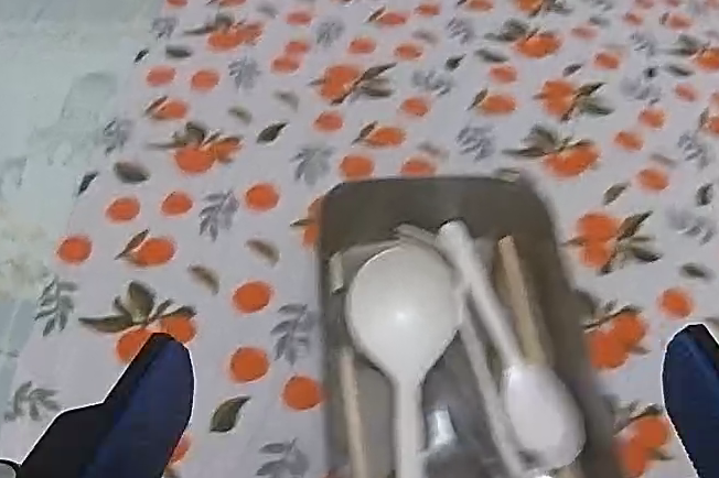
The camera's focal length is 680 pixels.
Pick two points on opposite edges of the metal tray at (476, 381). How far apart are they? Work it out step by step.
Real size ~ 13.3 cm
Edges: (323, 400), (594, 367)
Size in the image = sqrt((594 - 323)**2 + (400 - 367)**2) = 273 px
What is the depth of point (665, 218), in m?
0.430
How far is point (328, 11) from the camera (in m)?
0.568
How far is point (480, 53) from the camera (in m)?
0.543
